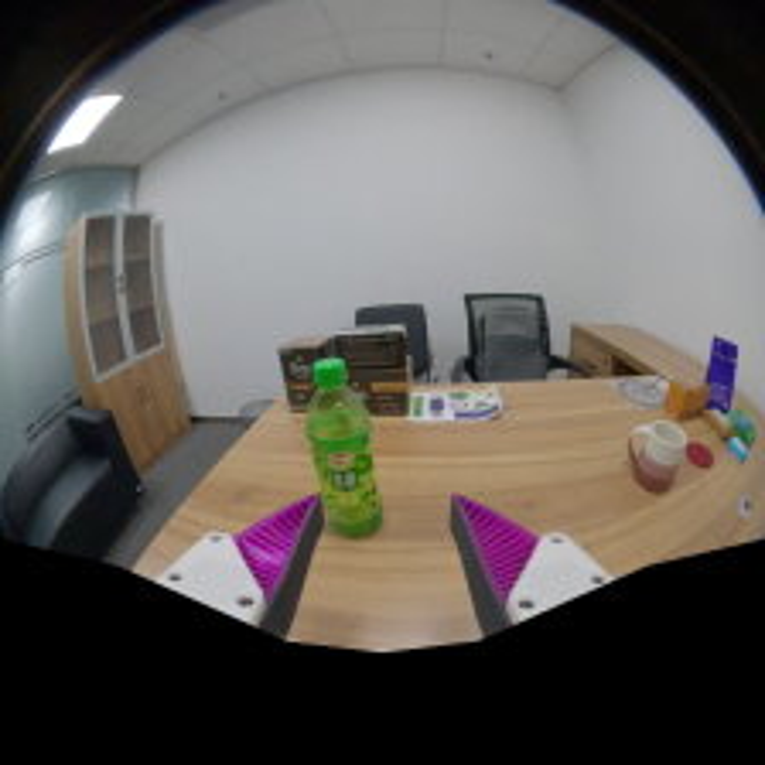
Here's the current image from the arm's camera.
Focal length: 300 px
Find the true width of the green plastic bottle located at (339, 425). Measure in mm. Leave out the unit.
51
